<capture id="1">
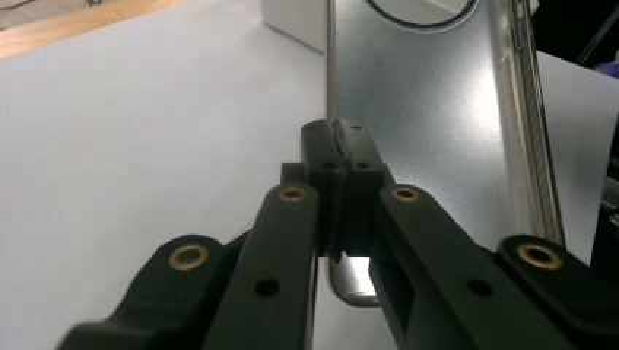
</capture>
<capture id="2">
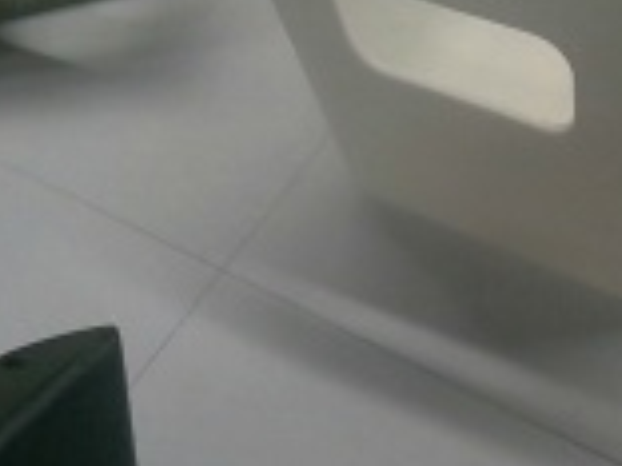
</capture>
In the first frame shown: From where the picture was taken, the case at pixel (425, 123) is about 0.157 m away.
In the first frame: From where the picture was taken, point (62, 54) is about 0.314 m away.
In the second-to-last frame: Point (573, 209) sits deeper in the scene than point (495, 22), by 0.077 m.
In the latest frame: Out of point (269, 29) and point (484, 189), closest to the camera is point (484, 189).
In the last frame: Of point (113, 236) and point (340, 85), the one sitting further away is point (113, 236).
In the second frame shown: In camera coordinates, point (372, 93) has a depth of 0.157 m.
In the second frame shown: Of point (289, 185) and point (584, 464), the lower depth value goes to point (584, 464).
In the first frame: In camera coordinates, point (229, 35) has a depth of 0.371 m.
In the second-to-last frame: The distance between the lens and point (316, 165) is 0.089 m.
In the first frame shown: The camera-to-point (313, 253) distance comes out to 0.062 m.
